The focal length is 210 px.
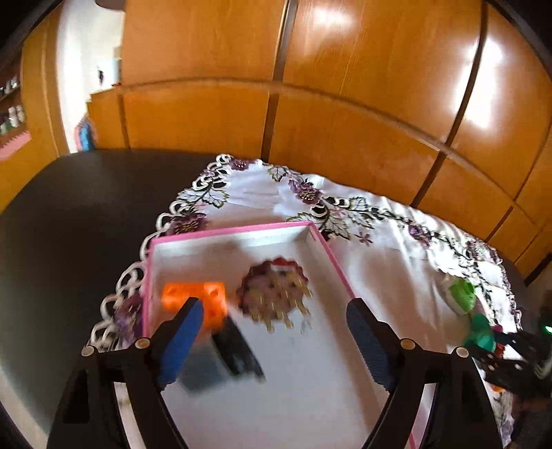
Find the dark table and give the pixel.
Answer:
(69, 225)

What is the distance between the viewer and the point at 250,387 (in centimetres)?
14.6

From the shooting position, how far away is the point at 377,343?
0.238 feet

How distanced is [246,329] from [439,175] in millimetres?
506

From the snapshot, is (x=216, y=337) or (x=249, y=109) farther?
(x=249, y=109)

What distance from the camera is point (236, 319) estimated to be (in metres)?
0.186

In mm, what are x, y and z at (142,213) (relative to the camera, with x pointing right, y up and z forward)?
(-193, 40, 266)

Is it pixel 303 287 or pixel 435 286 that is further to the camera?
pixel 435 286

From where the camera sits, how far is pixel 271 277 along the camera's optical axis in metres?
0.166

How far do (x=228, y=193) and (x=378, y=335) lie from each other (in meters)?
0.287

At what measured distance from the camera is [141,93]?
1.062ft

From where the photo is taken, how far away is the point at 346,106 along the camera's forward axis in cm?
32.1

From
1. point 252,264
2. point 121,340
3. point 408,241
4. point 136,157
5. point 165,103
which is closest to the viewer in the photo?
point 121,340

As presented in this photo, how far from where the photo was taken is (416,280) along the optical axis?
25.6 centimetres

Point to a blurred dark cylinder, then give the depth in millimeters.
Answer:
[227, 355], 123 millimeters

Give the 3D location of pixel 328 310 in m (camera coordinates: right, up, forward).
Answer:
(0.056, -0.070, 0.205)

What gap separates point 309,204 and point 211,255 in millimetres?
174

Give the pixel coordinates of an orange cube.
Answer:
(193, 293)

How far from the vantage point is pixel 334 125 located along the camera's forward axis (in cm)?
35.3

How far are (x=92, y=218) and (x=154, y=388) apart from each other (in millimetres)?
333
